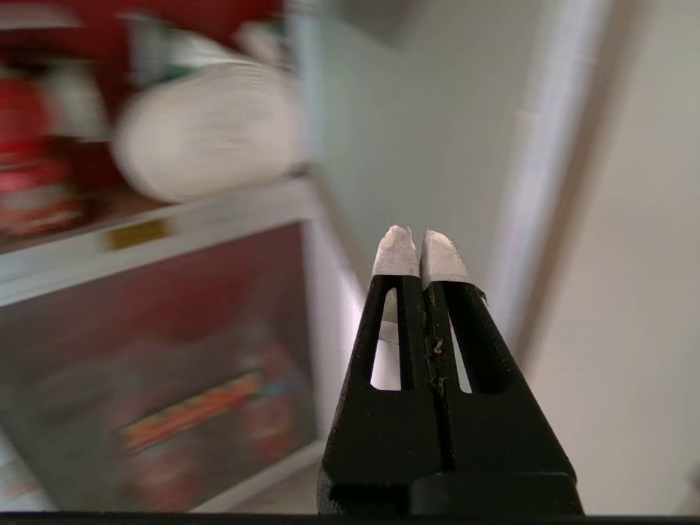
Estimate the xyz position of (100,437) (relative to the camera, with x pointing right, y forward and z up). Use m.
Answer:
(-0.439, 0.848, -0.310)

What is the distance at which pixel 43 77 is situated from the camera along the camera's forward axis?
59.4 cm

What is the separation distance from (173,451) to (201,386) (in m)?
0.17

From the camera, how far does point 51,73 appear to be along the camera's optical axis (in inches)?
23.50

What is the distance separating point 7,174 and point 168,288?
257 millimetres

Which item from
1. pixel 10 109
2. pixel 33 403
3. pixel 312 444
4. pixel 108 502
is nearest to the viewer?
pixel 10 109

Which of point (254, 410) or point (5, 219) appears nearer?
point (5, 219)

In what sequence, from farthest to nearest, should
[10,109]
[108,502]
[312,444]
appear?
[312,444] > [108,502] > [10,109]

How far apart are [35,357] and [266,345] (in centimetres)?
36.7

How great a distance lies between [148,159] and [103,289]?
0.21 meters

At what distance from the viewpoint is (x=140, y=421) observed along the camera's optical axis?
873mm

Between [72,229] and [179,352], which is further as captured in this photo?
[179,352]

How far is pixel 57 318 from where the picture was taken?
27.67 inches

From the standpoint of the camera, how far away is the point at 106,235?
0.68m

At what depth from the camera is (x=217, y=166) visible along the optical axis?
70.1 cm

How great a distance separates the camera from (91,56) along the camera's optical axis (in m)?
0.63

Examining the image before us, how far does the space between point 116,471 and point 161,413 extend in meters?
0.15

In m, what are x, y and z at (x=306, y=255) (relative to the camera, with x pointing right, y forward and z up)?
(-0.077, 0.848, 0.012)

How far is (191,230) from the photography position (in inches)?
28.94

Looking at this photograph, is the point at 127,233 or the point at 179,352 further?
the point at 179,352

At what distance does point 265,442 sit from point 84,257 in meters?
0.61

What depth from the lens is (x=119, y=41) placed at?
2.063 feet

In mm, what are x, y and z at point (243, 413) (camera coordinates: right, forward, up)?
(-222, 993, -314)
